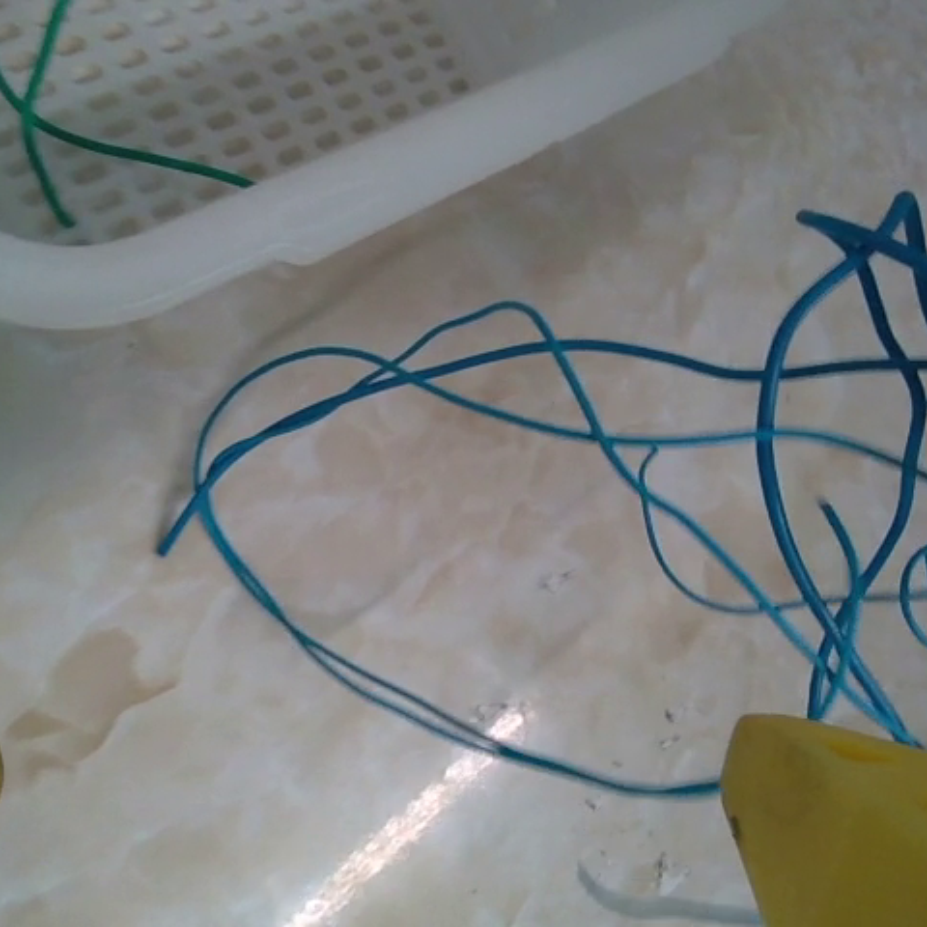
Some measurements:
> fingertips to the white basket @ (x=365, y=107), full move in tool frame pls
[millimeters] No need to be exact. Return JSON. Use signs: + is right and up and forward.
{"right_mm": 1, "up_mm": 70, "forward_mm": 227}
